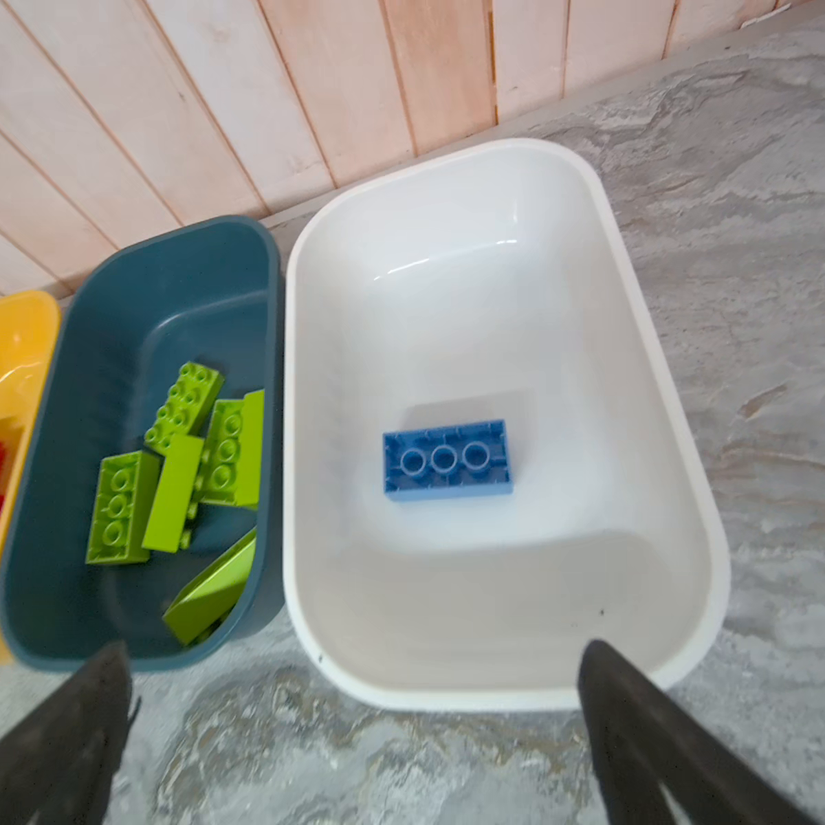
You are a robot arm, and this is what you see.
* **the white tub at (x=548, y=300) left/right of gripper:** right
* **viewer distance to the white tub at (x=548, y=300) (inches):** 10.8
* **Wrist-cam up/down from the tool axis toward the white tub at (x=548, y=300):** up
